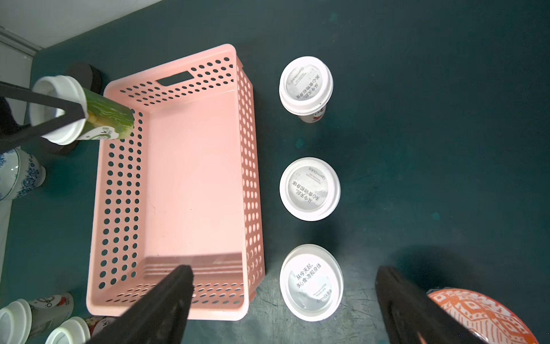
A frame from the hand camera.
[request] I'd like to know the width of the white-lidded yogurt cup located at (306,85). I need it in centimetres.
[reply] 7.1 cm wide.
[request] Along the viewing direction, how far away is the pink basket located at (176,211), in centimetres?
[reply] About 35.9 cm from the camera.
